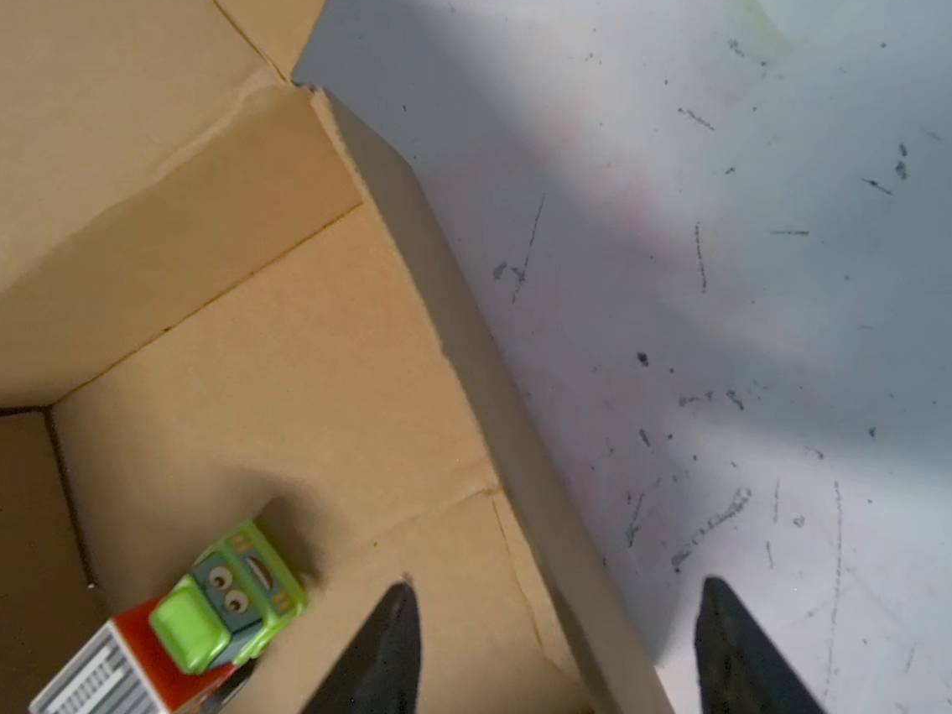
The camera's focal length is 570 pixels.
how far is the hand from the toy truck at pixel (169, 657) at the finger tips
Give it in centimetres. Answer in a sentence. Right now, the toy truck at pixel (169, 657) is 10.7 cm from the gripper tips.
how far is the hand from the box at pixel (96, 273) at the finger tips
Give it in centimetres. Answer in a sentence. Right now, the box at pixel (96, 273) is 13.6 cm from the gripper tips.
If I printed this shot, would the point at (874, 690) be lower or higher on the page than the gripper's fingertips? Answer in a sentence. In the shot, the point at (874, 690) appears lower than the gripper's fingertips.
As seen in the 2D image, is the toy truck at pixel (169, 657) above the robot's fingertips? No.
